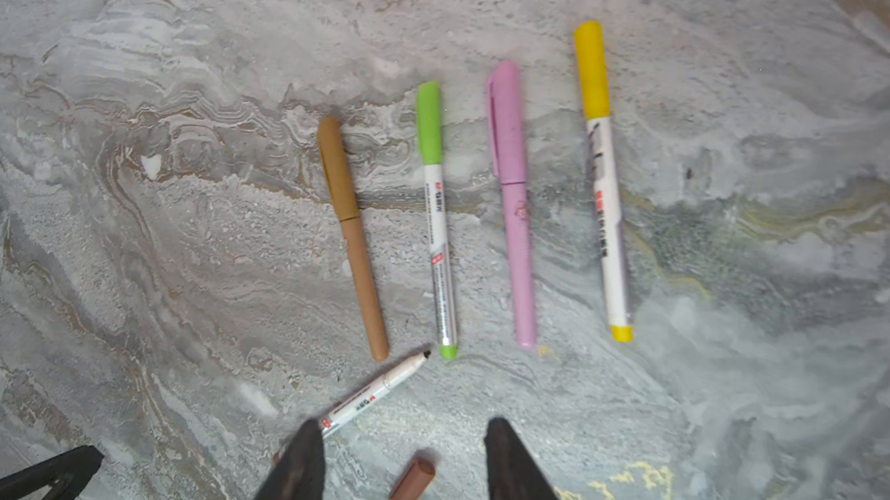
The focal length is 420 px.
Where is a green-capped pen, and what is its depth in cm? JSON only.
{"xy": [429, 92], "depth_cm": 22.6}
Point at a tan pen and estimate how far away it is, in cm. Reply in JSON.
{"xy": [330, 139], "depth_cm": 24.8}
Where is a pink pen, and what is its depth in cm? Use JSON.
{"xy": [504, 95], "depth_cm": 21.1}
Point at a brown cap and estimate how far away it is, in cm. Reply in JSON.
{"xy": [417, 479], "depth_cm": 23.8}
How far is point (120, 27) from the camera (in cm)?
32.2
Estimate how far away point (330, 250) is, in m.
0.26
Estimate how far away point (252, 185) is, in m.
0.28
